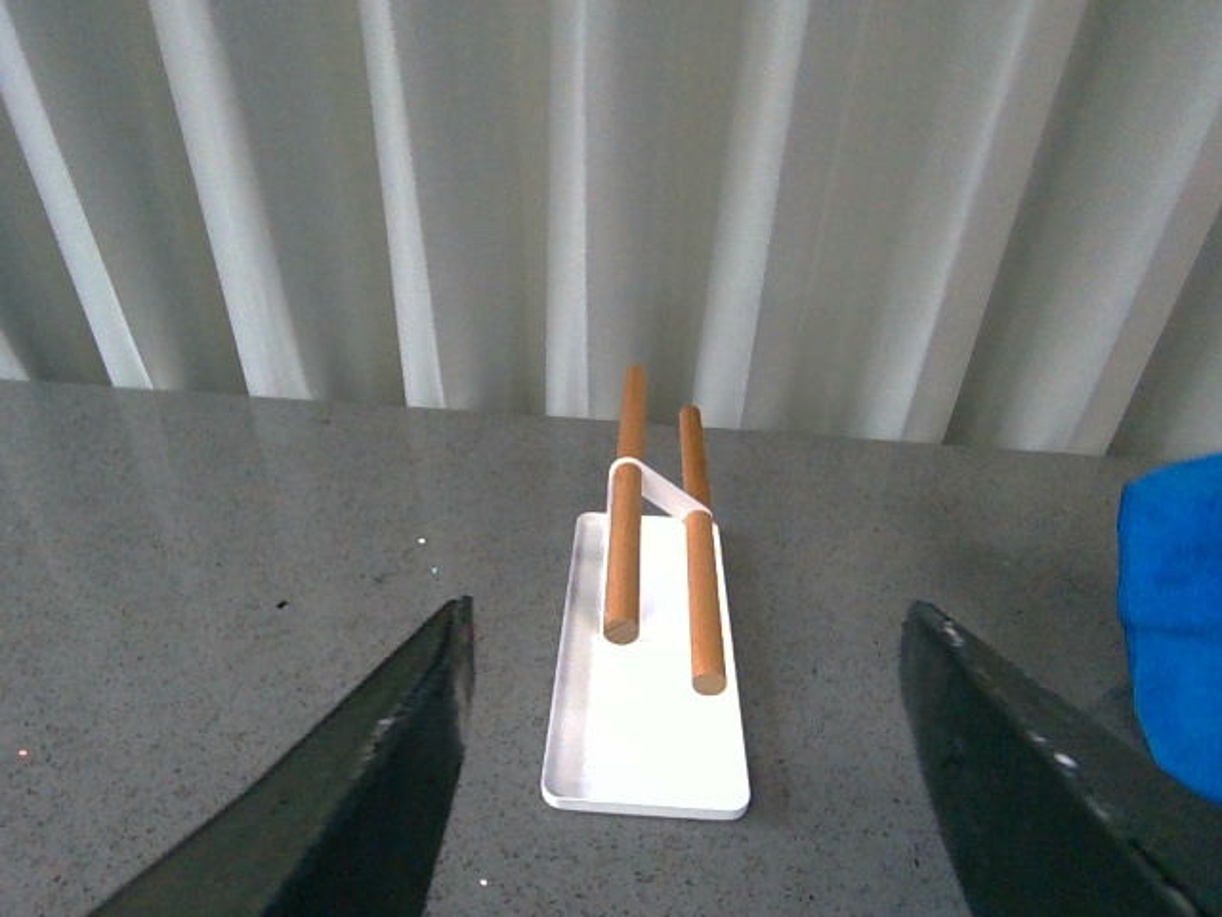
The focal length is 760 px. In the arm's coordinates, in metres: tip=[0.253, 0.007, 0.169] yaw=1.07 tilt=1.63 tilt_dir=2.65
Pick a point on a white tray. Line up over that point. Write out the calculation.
White tray: at (638, 744)
Where the gripper would land: below the image
Error right in the image ~ 0.014 m
Error up in the image ~ 0.225 m
Image right, in the arm's axes = (cos(yaw), sin(yaw)) = (cos(1.07), sin(1.07)) = (0.480, 0.877)
Image up, in the arm's axes = (-sin(yaw), cos(yaw)) = (-0.877, 0.480)
Move = error right * image right + error up * image up = 0.014 * (0.480, 0.877) + 0.225 * (-0.877, 0.480) = (-0.191, 0.120) m
Target = tip + move = (0.253, 0.007) + (-0.191, 0.120) = (0.062, 0.127) m
Distance to move = sqrt((-0.191)**2 + 0.120**2) = 0.226 m
Lined up before the move (within 0.02 m)? 0.226 >= 0.02, so no
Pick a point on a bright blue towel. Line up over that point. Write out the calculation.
Bright blue towel: at (1169, 526)
Where the gripper would land: below the image
Error right in the image ~ 0.271 m
Error up in the image ~ 0.241 m
Image right, in the arm's axes = (cos(yaw), sin(yaw)) = (cos(1.07), sin(1.07)) = (0.480, 0.877)
Image up, in the arm's axes = (-sin(yaw), cos(yaw)) = (-0.877, 0.480)
Move = error right * image right + error up * image up = 0.271 * (0.480, 0.877) + 0.241 * (-0.877, 0.480) = (-0.081, 0.353) m
Target = tip + move = (0.253, 0.007) + (-0.081, 0.353) = (0.172, 0.360) m
Distance to move = sqrt((-0.081)**2 + 0.353**2) = 0.362 m
Lined up before the move (within 0.02 m)? 0.362 >= 0.02, so no
